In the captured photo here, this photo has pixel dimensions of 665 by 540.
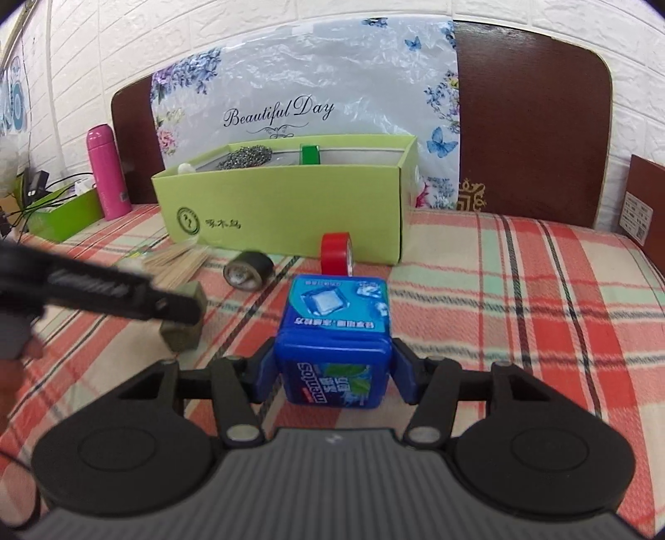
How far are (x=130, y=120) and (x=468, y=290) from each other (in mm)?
637

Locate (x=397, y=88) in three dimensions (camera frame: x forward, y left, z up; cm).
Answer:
(31.6, -7.6, 21.6)

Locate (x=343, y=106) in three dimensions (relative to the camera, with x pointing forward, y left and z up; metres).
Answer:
(0.347, -0.013, 0.205)

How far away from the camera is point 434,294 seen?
9.24 inches

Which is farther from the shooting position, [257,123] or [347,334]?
[257,123]

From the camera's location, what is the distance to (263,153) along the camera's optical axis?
1.235 ft

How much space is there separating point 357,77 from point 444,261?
244 millimetres

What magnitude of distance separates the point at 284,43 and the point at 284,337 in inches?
15.05

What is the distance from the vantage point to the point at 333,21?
0.956ft

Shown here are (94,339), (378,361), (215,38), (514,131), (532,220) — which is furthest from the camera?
(215,38)

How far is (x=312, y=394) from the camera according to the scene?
128mm

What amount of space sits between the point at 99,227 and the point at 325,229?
48.0cm

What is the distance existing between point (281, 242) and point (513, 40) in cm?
35.5

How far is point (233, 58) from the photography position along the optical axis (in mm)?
346

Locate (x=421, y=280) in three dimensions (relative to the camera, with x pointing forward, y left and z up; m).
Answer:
(0.251, -0.073, -0.008)

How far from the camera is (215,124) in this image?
1.345ft

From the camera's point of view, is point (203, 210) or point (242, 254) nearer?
point (242, 254)

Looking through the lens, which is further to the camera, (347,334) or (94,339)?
(94,339)

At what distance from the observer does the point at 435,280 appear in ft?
0.819

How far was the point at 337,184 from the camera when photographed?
23.8cm

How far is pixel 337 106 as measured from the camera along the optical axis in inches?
13.78

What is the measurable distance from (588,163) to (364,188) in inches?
12.13

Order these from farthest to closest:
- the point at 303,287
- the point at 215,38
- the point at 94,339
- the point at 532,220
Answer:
the point at 215,38 > the point at 532,220 > the point at 94,339 > the point at 303,287
